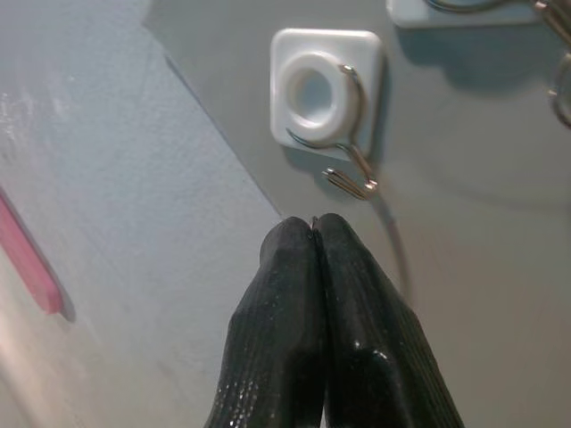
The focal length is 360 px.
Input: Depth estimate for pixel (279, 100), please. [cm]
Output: 13.5
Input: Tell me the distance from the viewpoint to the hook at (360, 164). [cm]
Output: 12.6
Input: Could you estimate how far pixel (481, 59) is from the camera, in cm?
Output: 9.4
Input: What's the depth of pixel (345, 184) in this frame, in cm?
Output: 13.4
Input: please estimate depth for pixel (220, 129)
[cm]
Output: 17.6
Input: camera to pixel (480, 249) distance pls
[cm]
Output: 11.0
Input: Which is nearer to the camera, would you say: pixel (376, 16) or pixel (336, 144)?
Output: pixel (376, 16)
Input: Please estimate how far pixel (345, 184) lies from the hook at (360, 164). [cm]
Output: 1.1
